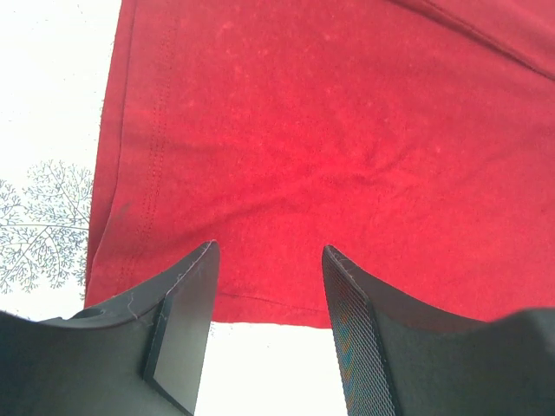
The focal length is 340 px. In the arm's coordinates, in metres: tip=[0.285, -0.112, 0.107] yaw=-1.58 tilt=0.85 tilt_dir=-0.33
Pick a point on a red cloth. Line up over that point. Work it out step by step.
Red cloth: pixel (378, 129)
Going straight down, the gripper lands at: (226, 227)
Offset right in the picture: about 0.116 m
Offset up in the picture: about 0.071 m
Picture right, in the arm's axes = (cos(yaw), sin(yaw)) = (cos(-1.58), sin(-1.58)) = (-0.009, -1.000)
Picture up, in the arm's axes = (-sin(yaw), cos(yaw)) = (1.000, -0.009)
Move = offset right * picture right + offset up * picture up = 0.116 * (-0.009, -1.000) + 0.071 * (1.000, -0.009) = (0.070, -0.117) m
Target = tip + move = (0.285, -0.112) + (0.070, -0.117) = (0.355, -0.229) m
Length of the move = sqrt(0.070^2 + (-0.117)^2) = 0.136 m
Lined up to begin with (within 0.02 m)? 0.136 >= 0.02, so no
